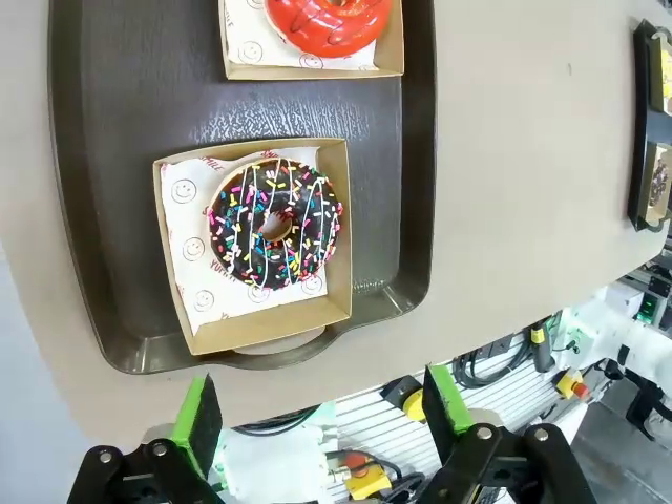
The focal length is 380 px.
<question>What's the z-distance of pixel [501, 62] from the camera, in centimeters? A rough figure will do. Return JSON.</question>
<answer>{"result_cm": 33}</answer>
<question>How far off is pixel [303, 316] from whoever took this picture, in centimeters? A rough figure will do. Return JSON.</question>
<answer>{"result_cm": 31}</answer>
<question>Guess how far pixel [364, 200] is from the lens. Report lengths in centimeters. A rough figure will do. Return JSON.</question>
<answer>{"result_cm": 32}</answer>
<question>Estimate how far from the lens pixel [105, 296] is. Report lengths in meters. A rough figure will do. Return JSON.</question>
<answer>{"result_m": 0.25}</answer>
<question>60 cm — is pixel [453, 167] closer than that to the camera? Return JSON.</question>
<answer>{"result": true}</answer>
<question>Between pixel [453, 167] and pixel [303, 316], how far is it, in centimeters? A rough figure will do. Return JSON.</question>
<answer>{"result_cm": 20}</answer>
